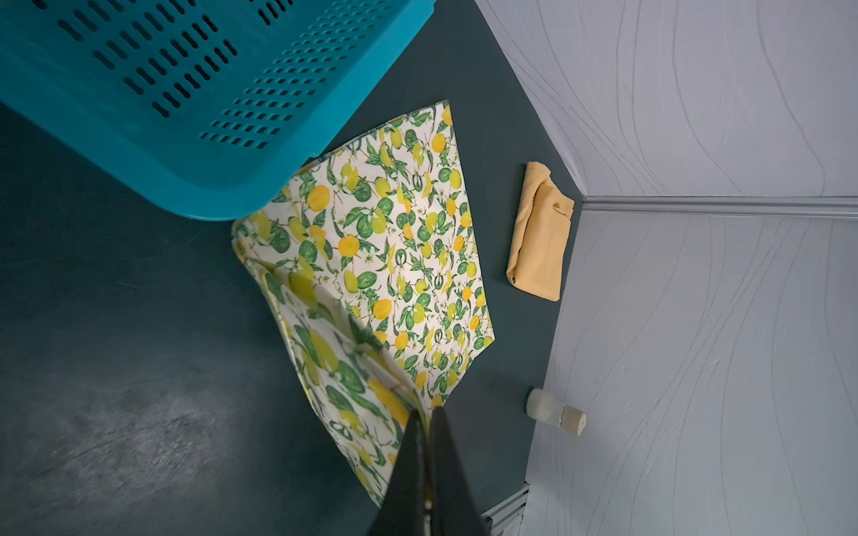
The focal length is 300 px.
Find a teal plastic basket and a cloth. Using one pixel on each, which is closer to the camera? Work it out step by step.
Teal plastic basket: pixel (198, 95), depth ≈ 19.3 cm
Cloth: pixel (540, 233), depth ≈ 53.9 cm
Compare the depths: 19.3 < 53.9
Answer: teal plastic basket
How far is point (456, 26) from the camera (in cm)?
38.1
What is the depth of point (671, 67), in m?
0.416
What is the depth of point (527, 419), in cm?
68.5
